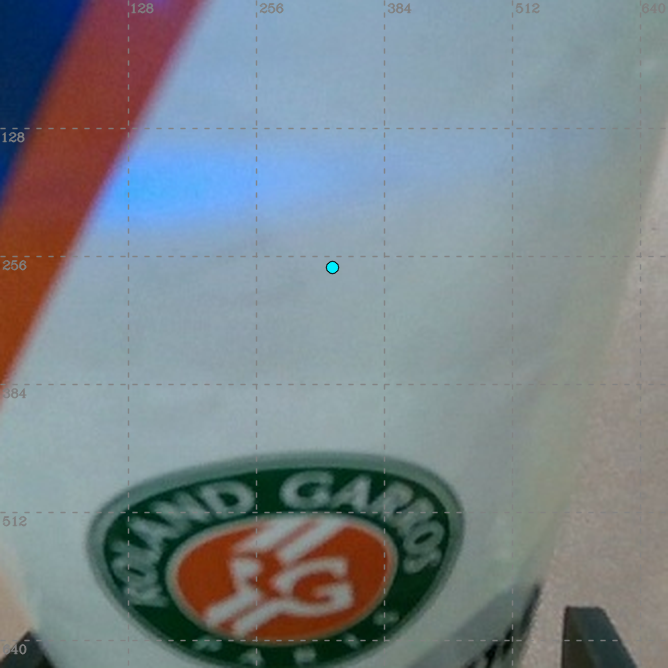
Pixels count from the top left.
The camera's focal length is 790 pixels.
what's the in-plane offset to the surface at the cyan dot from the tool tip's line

The move is 0.7 cm to the right and 7.8 cm up.

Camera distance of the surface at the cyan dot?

Close to 5.7 cm.

